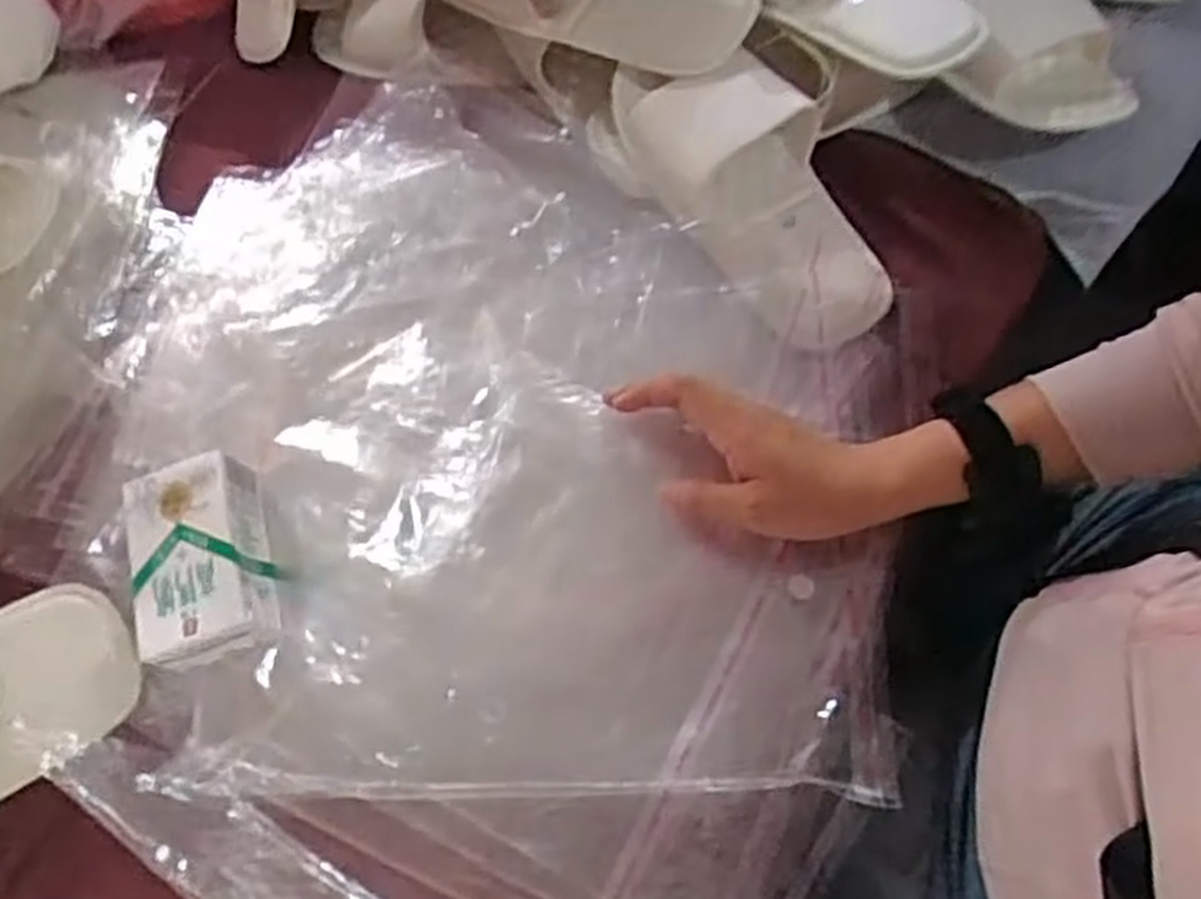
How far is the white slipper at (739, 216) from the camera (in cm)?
60.3
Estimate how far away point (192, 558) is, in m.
0.532
